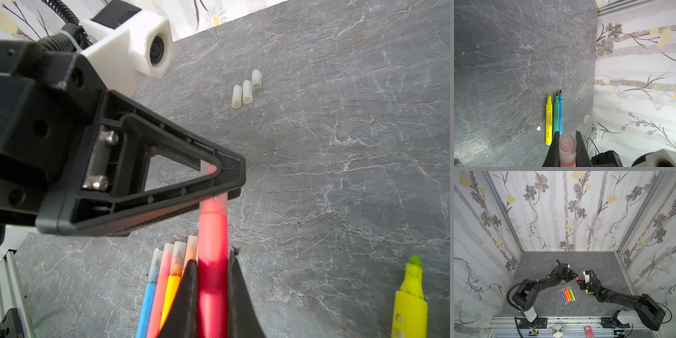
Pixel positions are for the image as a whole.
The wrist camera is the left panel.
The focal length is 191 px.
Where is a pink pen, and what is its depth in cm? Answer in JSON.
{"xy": [213, 234], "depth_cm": 8.8}
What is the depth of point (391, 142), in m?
0.18
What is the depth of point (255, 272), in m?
0.19
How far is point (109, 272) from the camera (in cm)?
29.4
